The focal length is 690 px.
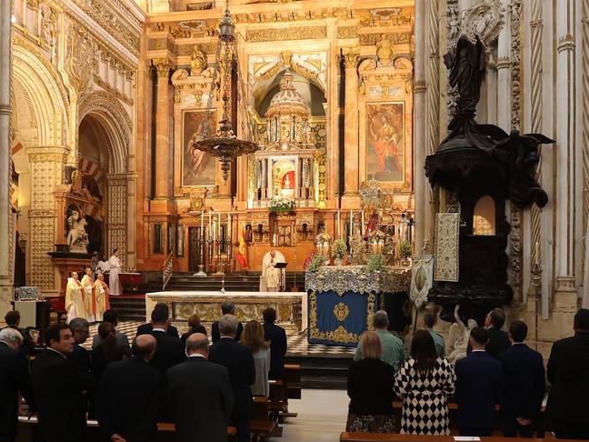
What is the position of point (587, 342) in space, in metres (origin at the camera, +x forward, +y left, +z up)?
(4.45, -1.95, -0.81)

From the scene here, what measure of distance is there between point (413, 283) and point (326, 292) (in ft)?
5.21

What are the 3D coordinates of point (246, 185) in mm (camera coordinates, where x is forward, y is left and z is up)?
(22291, 1512, 1105)

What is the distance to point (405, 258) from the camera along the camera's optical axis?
16.4 m

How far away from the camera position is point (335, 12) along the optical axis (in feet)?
74.3

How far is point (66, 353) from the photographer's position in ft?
14.5

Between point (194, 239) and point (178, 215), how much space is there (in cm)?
101

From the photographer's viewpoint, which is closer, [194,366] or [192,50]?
[194,366]

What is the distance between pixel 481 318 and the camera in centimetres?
944

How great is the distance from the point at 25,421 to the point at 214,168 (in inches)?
706

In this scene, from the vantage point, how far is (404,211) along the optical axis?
2078 cm

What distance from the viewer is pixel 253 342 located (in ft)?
18.4

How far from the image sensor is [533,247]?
31.9 feet

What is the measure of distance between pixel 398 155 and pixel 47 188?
411 inches

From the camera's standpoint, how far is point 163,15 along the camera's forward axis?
23.1 meters

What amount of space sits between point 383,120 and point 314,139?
7.69 ft

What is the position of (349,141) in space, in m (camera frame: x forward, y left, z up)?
(22.04, -1.76, 2.47)

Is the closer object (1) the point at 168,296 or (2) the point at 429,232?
(2) the point at 429,232

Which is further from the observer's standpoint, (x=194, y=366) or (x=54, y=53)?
(x=54, y=53)

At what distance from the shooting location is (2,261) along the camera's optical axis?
1260cm

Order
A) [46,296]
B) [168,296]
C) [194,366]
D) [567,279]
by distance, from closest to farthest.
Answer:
1. [194,366]
2. [567,279]
3. [168,296]
4. [46,296]

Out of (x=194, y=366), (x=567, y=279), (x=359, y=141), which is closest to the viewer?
(x=194, y=366)

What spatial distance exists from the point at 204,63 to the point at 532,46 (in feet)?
48.6
